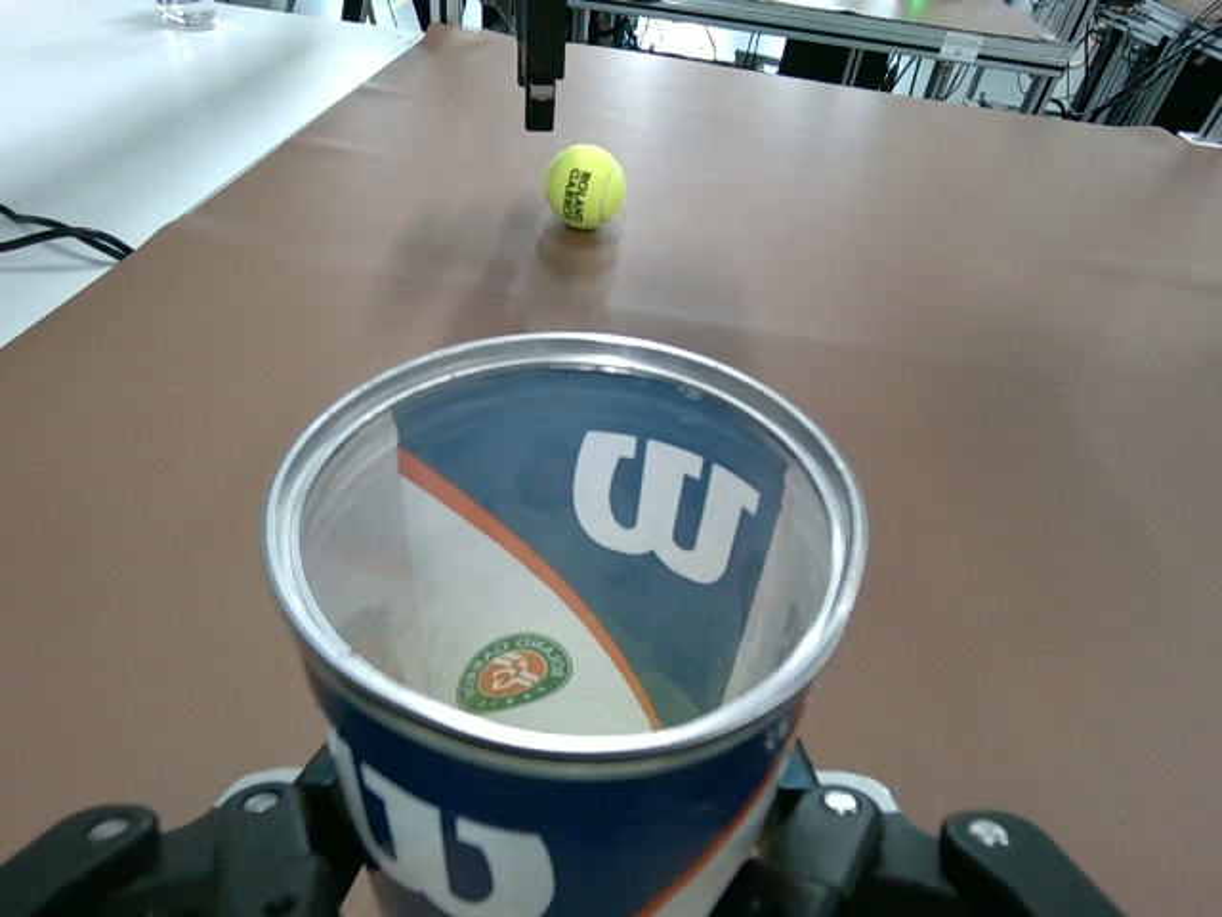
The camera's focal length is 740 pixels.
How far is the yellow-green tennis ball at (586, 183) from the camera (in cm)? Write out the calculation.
Physical size ≈ 6.8 cm
Edge pixels: (586, 144), (586, 228)
Size in the image = 228 - 144 = 84 px
Depth = focal length × physical size / size in the image = 740 × 6.8 / 84 = 59.9 cm
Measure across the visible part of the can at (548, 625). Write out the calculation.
Physical size ≈ 7.2 cm
Edge pixels: (291, 625), (844, 625)
Size in the image = 844 - 291 = 553 px
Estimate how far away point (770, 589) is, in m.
0.134
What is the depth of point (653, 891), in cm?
10.0
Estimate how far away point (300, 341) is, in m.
0.474
